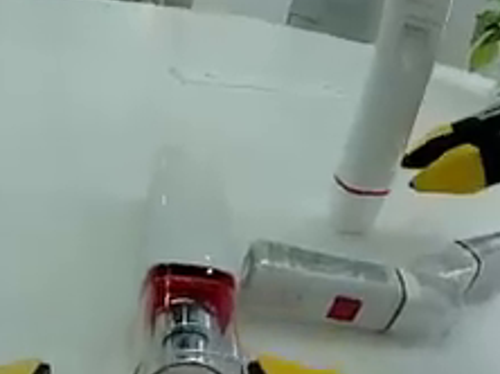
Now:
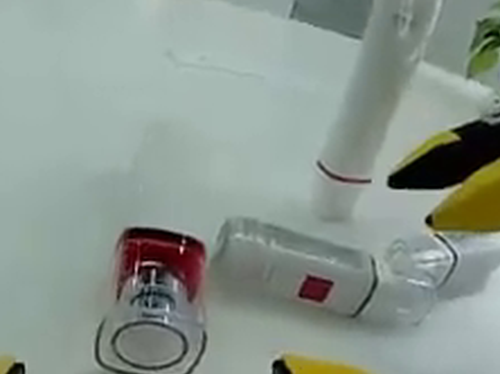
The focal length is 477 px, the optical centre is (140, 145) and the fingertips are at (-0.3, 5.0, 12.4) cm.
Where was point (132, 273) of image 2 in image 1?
[162, 311]
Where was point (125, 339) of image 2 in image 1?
out of view
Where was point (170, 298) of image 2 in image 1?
[203, 335]
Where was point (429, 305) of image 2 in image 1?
[456, 313]
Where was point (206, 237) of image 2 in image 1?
[232, 267]
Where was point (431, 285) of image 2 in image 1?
[456, 292]
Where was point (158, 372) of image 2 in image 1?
out of view
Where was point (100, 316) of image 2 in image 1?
[133, 357]
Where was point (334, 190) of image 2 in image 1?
[353, 204]
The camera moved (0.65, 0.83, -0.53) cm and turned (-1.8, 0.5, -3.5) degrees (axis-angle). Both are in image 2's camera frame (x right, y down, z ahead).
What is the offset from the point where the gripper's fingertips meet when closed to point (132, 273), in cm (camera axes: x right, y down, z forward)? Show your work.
In image 1: (162, 311)
Lens distortion: too large to triangulate
Estimated depth ≈ 17.8 cm
Right of the camera = (x − centre x) × depth / focal length = (132 − 140) × 17.8 / 477 = -0.3 cm
Down from the camera = (y − centre y) × depth / focal length = (273 − 145) × 17.8 / 477 = 4.8 cm
Offset = (right, down, depth) − fingertips = (-0.3, 4.8, 17.8) − (-0.3, 5.0, 12.4) = (0.0, -0.2, 5.4) cm
Between the fingers? no
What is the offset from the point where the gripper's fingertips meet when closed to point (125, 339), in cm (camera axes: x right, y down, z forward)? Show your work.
In image 1: out of view, so can't triangulate
Estimated depth ≈ 15.7 cm
Right of the camera ≈ -0.5 cm
Down from the camera ≈ 6.8 cm
Offset = (right, down, depth) − fingertips = (-0.5, 6.8, 15.7) − (-0.3, 5.0, 12.4) = (-0.2, 1.8, 3.3) cm
Between the fingers? no
